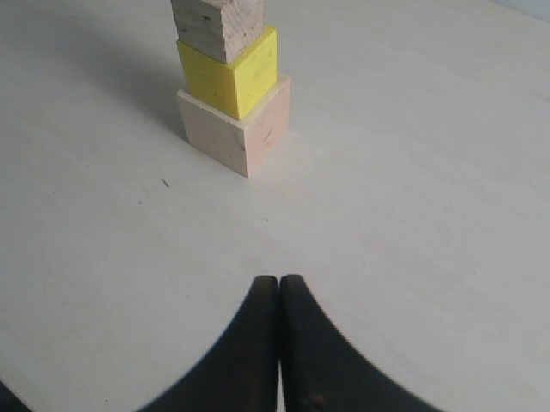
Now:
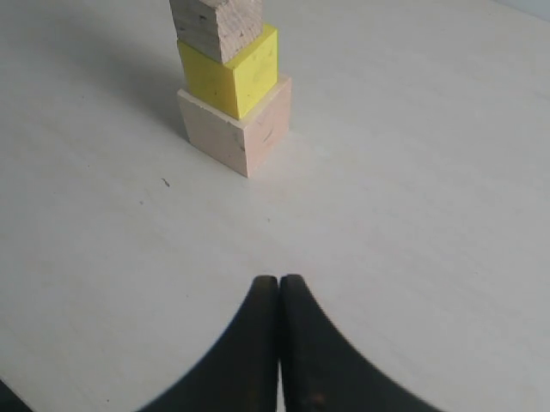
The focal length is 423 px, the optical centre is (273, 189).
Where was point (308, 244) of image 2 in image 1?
[307, 244]
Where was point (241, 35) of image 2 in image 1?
[244, 35]
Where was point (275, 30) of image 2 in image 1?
[274, 30]
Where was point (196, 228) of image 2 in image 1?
[195, 228]
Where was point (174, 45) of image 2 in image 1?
[174, 46]
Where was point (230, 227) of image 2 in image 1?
[230, 227]
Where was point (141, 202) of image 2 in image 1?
[140, 203]
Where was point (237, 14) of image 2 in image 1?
[237, 14]
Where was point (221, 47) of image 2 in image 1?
[225, 47]
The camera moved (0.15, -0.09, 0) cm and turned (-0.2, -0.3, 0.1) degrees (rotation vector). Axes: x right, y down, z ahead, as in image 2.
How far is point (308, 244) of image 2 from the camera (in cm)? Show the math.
In image 1: (307, 244)
Lens distortion: small
Corrected for the turn = (307, 244) rotated by (0.2, 0.3, -0.1) degrees = (309, 242)
Disparity in y = 242 − 244 = -2 px, too small to triangulate
Depth ≈ 40.5 cm
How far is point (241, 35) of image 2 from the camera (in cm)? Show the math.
In image 1: (244, 35)
Lens distortion: small
Corrected for the turn = (244, 35) rotated by (0.2, 0.3, -0.1) degrees = (246, 33)
Disparity in x = 246 − 241 = 5 px, too small to triangulate
Depth ≈ 32.6 cm
